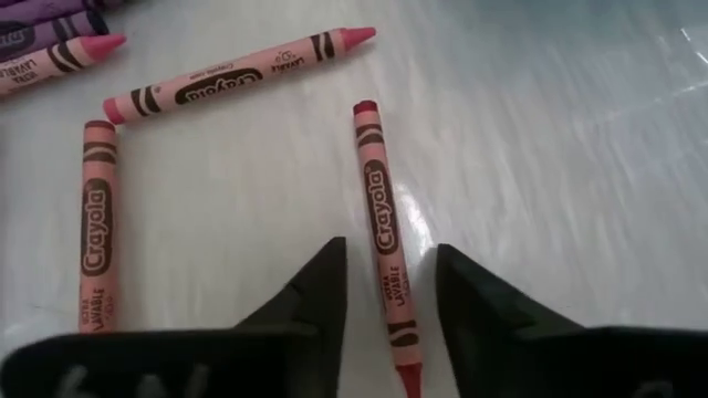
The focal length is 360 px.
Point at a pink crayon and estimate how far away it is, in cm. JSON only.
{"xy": [151, 100], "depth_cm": 10.9}
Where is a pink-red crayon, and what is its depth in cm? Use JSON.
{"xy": [100, 192], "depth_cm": 10.5}
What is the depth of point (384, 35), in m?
0.120
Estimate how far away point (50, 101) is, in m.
0.118
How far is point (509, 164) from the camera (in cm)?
11.1
